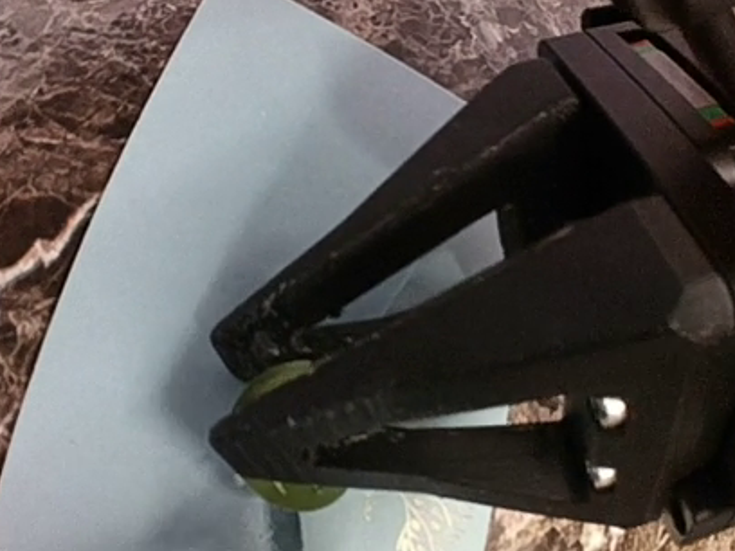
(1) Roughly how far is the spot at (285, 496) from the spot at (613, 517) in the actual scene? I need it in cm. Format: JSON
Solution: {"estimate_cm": 6.2}
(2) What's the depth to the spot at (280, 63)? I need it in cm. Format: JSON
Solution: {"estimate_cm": 14.8}
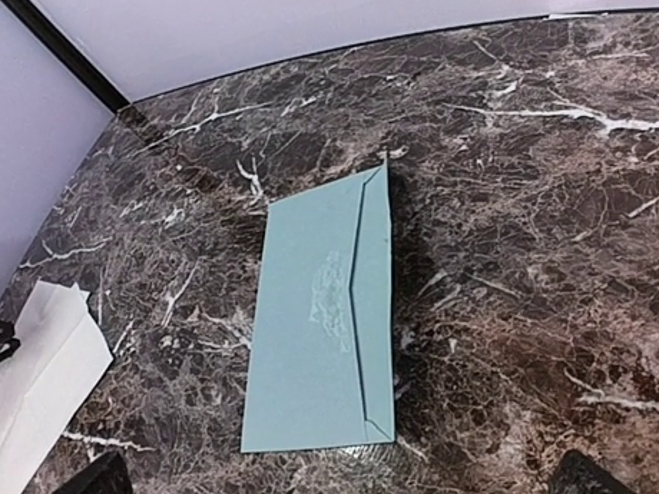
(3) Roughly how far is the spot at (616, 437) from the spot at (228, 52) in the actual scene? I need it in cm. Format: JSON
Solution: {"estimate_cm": 65.4}
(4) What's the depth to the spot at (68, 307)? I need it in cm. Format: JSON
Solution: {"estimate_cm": 54.1}
